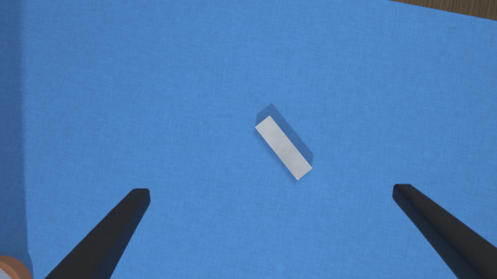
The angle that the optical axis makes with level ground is 86°.
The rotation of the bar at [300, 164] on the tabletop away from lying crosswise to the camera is 52°.
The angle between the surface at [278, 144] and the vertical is 90°.
